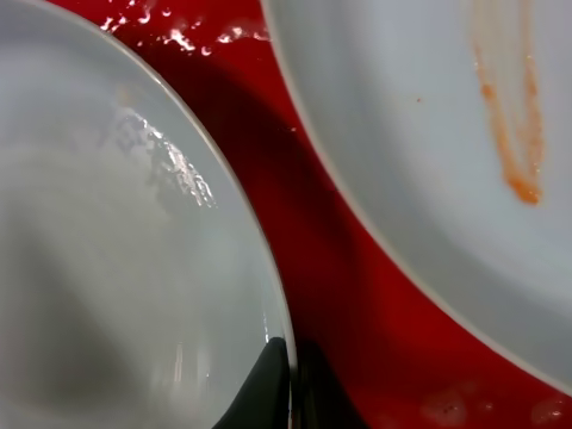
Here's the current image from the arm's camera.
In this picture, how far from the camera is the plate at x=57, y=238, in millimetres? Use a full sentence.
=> The distance from the camera to the plate at x=57, y=238 is 121 mm.
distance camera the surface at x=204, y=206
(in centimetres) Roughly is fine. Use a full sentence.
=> The camera sees the surface at x=204, y=206 at a depth of 10 cm.
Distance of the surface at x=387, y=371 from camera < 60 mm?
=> no
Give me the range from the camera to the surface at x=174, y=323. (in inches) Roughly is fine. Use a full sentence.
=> The surface at x=174, y=323 has a depth from the camera of 4 in.
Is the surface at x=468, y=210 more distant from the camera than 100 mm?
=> no
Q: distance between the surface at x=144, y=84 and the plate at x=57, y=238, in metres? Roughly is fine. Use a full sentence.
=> The 3D distance between the surface at x=144, y=84 and the plate at x=57, y=238 comes to 0.06 m.
